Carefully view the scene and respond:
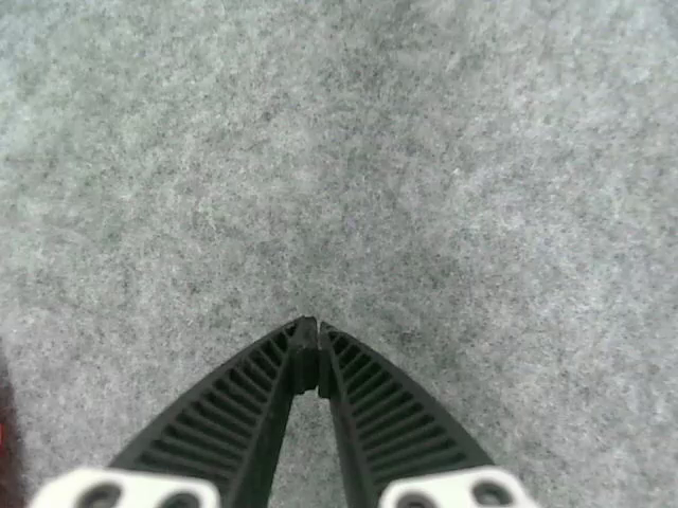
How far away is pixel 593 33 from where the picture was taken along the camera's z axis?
0.447 ft

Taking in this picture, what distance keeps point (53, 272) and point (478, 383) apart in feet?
0.442

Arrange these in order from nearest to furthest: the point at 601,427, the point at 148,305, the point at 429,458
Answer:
the point at 429,458 → the point at 601,427 → the point at 148,305

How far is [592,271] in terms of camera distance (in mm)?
130

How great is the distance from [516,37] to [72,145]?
142 millimetres

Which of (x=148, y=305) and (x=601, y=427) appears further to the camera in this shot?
(x=148, y=305)

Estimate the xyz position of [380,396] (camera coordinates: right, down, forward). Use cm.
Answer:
(0.7, 3.0, 10.1)

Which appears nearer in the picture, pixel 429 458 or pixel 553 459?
pixel 429 458

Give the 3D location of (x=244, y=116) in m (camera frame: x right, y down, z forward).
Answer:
(-0.033, -0.043, 0.149)

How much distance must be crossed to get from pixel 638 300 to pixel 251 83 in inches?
5.03

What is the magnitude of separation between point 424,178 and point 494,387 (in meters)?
0.062

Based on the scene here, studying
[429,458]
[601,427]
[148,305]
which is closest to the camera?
[429,458]

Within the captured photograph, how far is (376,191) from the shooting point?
0.461ft

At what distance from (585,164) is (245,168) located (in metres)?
0.099

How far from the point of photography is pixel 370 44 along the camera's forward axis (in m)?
0.145

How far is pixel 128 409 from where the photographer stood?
0.474 feet

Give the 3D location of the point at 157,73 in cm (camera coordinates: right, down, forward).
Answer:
(-6.2, -5.8, 15.4)

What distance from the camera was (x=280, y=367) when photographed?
0.109 meters

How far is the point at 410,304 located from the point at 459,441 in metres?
0.054

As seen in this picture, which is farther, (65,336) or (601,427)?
(65,336)

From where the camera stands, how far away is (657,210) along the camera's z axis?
0.130m

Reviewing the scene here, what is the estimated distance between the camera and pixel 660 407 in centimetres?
12.4

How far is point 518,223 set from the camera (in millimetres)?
134
